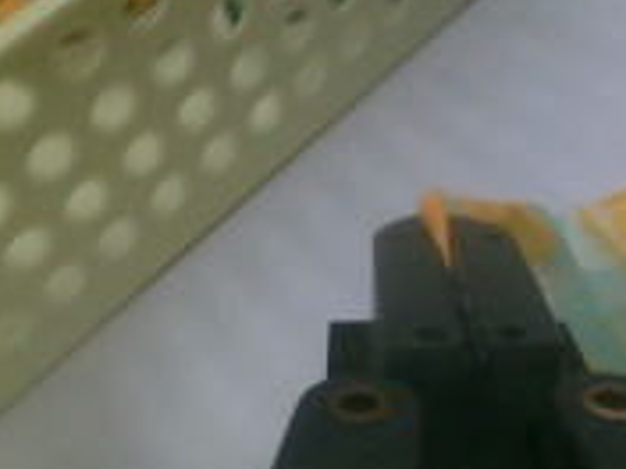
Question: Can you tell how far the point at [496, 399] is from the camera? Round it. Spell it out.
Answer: Eight centimetres

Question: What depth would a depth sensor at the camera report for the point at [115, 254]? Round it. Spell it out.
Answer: Eighteen centimetres

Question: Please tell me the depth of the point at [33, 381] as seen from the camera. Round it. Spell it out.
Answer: Eighteen centimetres

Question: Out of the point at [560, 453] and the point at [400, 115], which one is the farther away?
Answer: The point at [400, 115]

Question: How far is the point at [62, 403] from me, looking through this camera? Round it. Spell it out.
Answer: Eighteen centimetres

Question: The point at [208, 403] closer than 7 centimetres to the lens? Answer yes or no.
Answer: No

